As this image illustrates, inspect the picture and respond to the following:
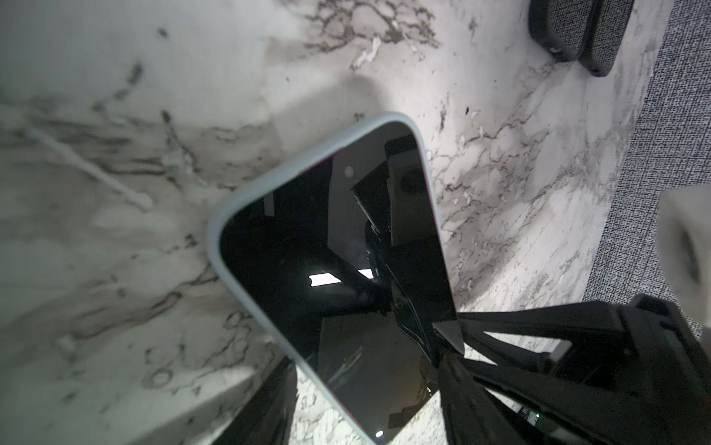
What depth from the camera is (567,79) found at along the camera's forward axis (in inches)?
7.77

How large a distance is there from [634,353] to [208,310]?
17.2 centimetres

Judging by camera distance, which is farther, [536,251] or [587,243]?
[587,243]

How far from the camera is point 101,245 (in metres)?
0.056

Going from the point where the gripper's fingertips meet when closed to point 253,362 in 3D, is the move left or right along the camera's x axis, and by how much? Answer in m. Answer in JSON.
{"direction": "left", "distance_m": 0.038}

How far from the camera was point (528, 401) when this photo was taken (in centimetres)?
10.8

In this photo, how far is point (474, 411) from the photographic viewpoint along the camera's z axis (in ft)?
0.218

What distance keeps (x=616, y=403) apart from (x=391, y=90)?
14.1 cm

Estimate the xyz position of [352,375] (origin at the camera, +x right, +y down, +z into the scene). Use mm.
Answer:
(-5, 57, 104)

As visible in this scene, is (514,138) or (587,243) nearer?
(514,138)

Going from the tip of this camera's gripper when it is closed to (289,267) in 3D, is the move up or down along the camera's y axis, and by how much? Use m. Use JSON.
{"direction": "up", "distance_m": 0.040}

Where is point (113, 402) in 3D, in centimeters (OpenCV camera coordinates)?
(-6.5, 4.2, 6.4)

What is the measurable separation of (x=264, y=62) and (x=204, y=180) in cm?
3.4

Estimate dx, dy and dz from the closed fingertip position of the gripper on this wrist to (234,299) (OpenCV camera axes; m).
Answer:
(-0.040, -0.030, -0.017)

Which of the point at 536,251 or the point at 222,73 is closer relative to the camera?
the point at 222,73

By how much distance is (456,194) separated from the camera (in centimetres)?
13.9

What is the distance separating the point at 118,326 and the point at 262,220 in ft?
0.136

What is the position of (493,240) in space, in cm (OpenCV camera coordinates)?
(9.3, 0.8, 18.2)

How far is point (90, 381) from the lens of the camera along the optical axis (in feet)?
0.198

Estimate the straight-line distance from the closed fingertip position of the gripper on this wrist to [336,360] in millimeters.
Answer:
11

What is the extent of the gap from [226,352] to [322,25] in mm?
99

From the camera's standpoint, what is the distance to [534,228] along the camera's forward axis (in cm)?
23.3

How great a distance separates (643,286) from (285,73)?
0.735m

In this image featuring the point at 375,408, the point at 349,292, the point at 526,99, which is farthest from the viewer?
the point at 526,99

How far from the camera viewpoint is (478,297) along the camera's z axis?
0.190 m

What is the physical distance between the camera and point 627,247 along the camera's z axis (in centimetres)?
50.6

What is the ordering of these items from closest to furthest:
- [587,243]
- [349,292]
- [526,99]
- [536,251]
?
[349,292] → [526,99] → [536,251] → [587,243]
